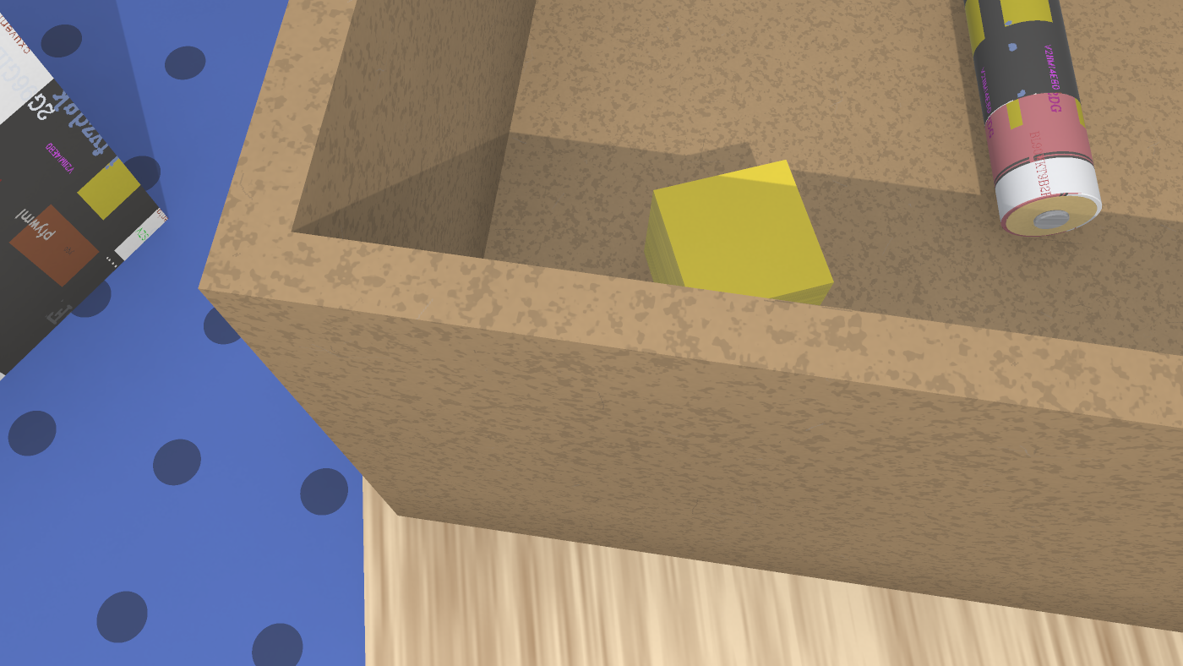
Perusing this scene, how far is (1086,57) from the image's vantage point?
0.827ft

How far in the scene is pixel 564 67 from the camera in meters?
0.25

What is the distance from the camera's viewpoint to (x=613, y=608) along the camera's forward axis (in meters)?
0.20

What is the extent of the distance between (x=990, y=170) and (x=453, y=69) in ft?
0.46

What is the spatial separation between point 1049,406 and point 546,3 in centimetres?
19.3

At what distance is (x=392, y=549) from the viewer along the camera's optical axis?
0.21m

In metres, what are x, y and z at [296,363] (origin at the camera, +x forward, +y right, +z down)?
(0.117, -0.035, 0.004)

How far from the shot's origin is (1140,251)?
233mm

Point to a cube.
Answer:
[738, 237]

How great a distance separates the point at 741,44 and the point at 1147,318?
11.6cm

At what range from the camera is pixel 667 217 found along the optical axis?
0.20 meters

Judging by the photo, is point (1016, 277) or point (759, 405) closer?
point (759, 405)

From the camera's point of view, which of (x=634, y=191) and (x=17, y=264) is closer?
(x=17, y=264)

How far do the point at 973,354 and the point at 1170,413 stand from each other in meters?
0.02

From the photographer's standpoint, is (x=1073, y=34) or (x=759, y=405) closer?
(x=759, y=405)

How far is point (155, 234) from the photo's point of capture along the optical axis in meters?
0.23

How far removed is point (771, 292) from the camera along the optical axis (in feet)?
0.64

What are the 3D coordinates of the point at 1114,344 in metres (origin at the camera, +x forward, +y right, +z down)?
(0.224, 0.118, 0.003)
